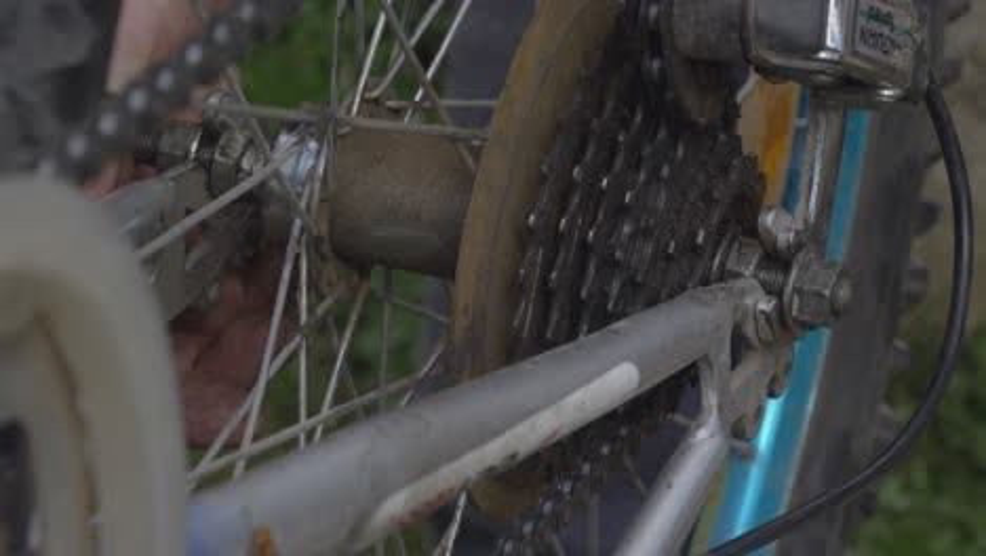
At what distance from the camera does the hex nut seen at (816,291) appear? Seen from the camera, the hex nut seen at (816,291) lies at a depth of 56.1 centimetres.
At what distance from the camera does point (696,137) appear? Seen from the camera, point (696,137) lies at a depth of 56.8 centimetres.
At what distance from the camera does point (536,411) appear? Seen from the camera, point (536,411) lies at a depth of 45.6 centimetres.
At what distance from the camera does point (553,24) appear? Seen from the camera, point (553,24) lies at a depth of 54.3 centimetres.
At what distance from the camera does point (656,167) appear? Seen from the camera, point (656,167) lies at a depth of 55.7 centimetres.
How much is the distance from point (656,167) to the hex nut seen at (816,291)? Between point (656,167) and the hex nut seen at (816,291), the distance is 4.7 centimetres.
